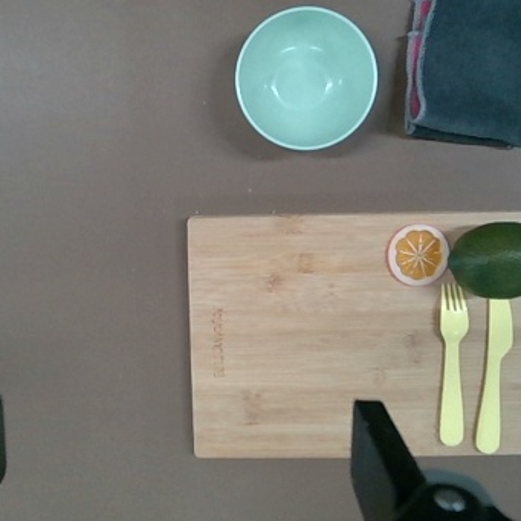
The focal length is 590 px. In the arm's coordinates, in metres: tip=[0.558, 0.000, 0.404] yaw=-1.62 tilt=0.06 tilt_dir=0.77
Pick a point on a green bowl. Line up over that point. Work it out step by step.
Green bowl: at (304, 69)
Going straight down, the gripper lands at: (226, 231)
Offset right in the image: about 0.073 m
Offset up in the image: about 0.148 m
Image right, in the arm's axes = (cos(yaw), sin(yaw)) = (cos(-1.62), sin(-1.62)) = (-0.049, -0.999)
Image up, in the arm's axes = (-sin(yaw), cos(yaw)) = (0.999, -0.049)
Move = offset right * image right + offset up * image up = 0.073 * (-0.049, -0.999) + 0.148 * (0.999, -0.049) = (0.144, -0.080) m
New position = tip + move = (0.558, 0.000) + (0.144, -0.080) = (0.702, -0.080) m
Length of the move = sqrt(0.144^2 + (-0.080)^2) = 0.165 m
Lined up before the move (within 0.02 m)? 0.165 >= 0.02, so no
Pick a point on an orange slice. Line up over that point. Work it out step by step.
Orange slice: at (420, 248)
Going straight down, the gripper lands at: (226, 231)
Offset right in the image: about 0.179 m
Offset up in the image: about -0.017 m
Image right, in the arm's axes = (cos(yaw), sin(yaw)) = (cos(-1.62), sin(-1.62)) = (-0.049, -0.999)
Image up, in the arm's axes = (-sin(yaw), cos(yaw)) = (0.999, -0.049)
Move = offset right * image right + offset up * image up = 0.179 * (-0.049, -0.999) + (-0.017) * (0.999, -0.049) = (-0.026, -0.178) m
New position = tip + move = (0.558, 0.000) + (-0.026, -0.178) = (0.532, -0.178) m
Length of the move = sqrt((-0.026)^2 + (-0.178)^2) = 0.180 m
Lined up before the move (within 0.02 m)? 0.180 >= 0.02, so no
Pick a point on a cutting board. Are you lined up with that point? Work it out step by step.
Cutting board: at (304, 324)
Going straight down, the gripper lands at: (226, 231)
Offset right in the image: about 0.072 m
Offset up in the image: about -0.090 m
Image right, in the arm's axes = (cos(yaw), sin(yaw)) = (cos(-1.62), sin(-1.62)) = (-0.049, -0.999)
Image up, in the arm's axes = (-sin(yaw), cos(yaw)) = (0.999, -0.049)
Move = offset right * image right + offset up * image up = 0.072 * (-0.049, -0.999) + (-0.090) * (0.999, -0.049) = (-0.093, -0.068) m
New position = tip + move = (0.558, 0.000) + (-0.093, -0.068) = (0.465, -0.068) m
Length of the move = sqrt((-0.093)^2 + (-0.068)^2) = 0.115 m
Lined up (within 0.02 m)? 0.115 >= 0.02, so no
